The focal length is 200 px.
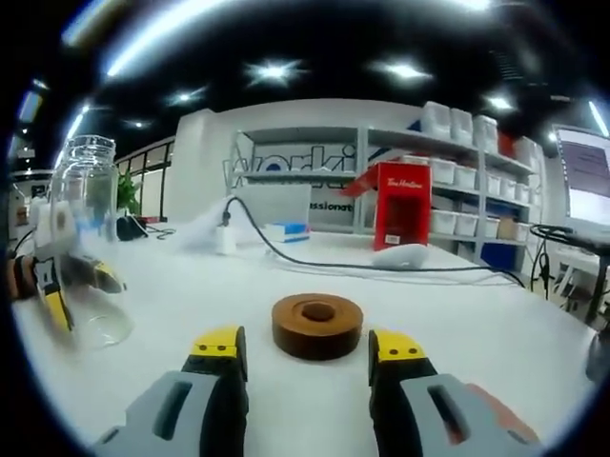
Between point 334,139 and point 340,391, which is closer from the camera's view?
point 340,391

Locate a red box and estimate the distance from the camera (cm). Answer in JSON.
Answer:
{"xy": [401, 205], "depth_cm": 53.8}

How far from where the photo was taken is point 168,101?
209.8 cm

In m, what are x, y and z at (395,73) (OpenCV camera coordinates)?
(1.074, -2.147, 1.881)

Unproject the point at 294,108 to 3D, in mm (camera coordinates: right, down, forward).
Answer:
(-303, -1903, 2585)

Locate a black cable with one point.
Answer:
[315,266]

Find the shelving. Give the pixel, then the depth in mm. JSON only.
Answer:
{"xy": [481, 199], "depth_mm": 1701}

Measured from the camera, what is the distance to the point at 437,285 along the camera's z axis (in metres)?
0.29

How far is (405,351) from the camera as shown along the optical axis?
75 mm

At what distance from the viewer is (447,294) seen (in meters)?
0.25

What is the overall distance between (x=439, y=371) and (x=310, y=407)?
0.320 ft

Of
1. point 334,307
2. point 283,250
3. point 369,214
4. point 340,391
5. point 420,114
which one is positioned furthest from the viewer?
point 420,114

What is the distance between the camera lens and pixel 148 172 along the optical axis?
351.1 centimetres

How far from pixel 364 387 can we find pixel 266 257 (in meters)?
0.39

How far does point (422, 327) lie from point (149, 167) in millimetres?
5614

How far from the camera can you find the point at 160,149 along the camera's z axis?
343.0 centimetres

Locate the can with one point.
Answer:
(84, 243)

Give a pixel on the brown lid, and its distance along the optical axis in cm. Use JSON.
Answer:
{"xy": [316, 326], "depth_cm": 14.1}

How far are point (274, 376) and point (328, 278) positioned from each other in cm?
23.1

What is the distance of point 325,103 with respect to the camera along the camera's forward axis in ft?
8.26

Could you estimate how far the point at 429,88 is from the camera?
1.99 m

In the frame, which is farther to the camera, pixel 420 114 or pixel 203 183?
pixel 203 183
